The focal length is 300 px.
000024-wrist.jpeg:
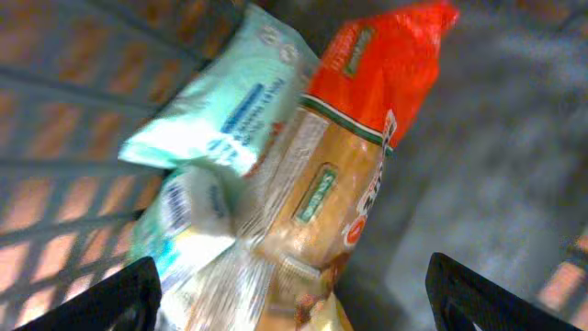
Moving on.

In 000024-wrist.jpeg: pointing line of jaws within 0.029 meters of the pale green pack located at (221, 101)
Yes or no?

no

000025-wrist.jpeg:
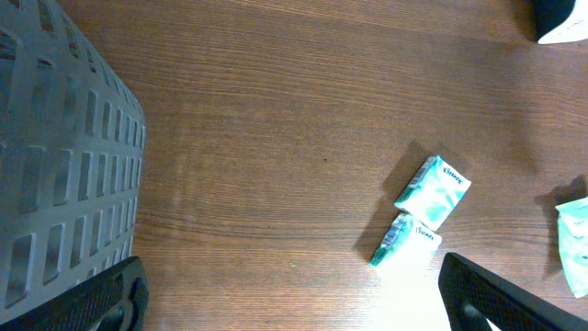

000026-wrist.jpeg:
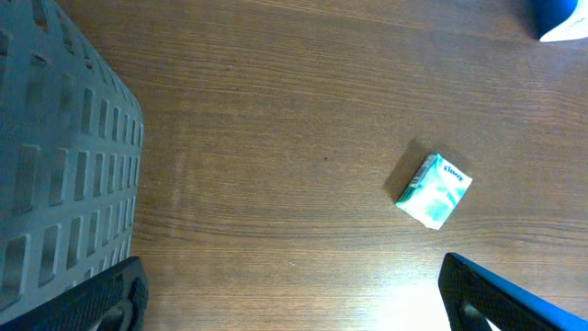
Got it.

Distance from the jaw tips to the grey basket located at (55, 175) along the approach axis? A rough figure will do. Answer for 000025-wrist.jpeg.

0.05 meters

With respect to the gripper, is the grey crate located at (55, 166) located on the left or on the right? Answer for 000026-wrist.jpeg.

left

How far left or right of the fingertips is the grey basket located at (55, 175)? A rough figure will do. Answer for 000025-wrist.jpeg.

0.11 meters left

